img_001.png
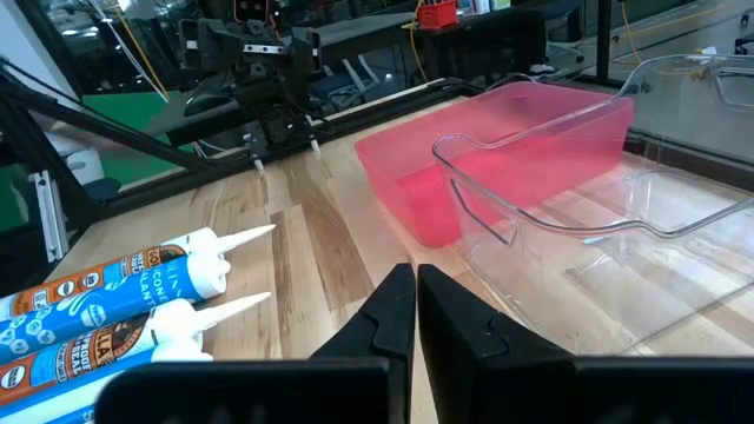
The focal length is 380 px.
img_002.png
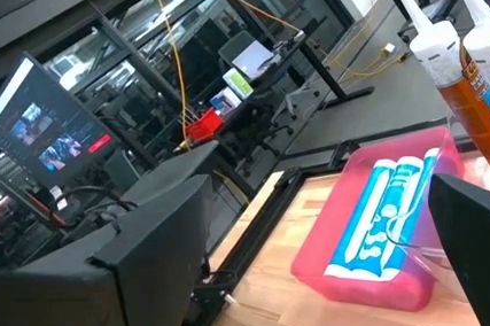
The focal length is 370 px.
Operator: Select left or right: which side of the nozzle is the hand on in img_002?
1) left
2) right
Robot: 1
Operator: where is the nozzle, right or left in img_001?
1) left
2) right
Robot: 1
